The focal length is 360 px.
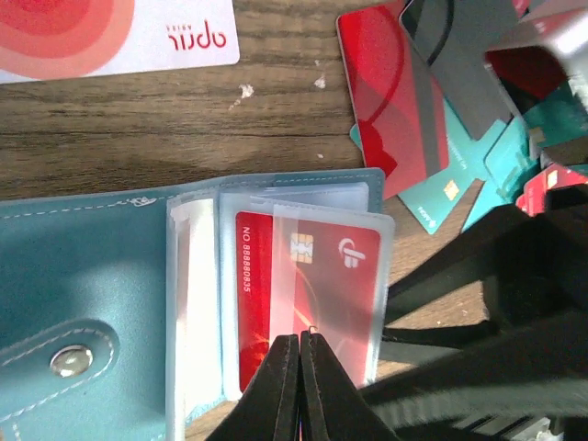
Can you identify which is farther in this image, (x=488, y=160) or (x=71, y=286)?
(x=488, y=160)

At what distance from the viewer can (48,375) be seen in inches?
4.13

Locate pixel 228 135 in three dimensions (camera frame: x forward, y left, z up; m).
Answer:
(0.139, 0.027, 0.034)

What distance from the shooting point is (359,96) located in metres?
0.160

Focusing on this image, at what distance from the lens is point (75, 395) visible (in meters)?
0.117

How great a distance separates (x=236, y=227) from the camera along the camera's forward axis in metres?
0.136

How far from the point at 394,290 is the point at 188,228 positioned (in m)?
0.077

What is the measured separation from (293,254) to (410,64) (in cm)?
10.8

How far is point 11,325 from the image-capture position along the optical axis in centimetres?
10.2

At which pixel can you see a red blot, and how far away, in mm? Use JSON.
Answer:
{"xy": [93, 32], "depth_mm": 110}

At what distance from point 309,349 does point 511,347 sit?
4.8 centimetres

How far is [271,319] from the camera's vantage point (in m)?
0.142

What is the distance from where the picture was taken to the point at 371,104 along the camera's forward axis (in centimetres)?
16.4

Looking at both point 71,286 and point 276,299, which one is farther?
point 276,299

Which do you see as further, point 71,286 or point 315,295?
point 315,295

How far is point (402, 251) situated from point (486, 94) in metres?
0.097

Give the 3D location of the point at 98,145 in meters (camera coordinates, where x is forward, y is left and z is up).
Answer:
(0.119, 0.067, 0.026)

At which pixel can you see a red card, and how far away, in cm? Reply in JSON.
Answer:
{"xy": [308, 276], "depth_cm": 13.0}

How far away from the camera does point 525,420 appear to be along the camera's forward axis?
0.337 meters
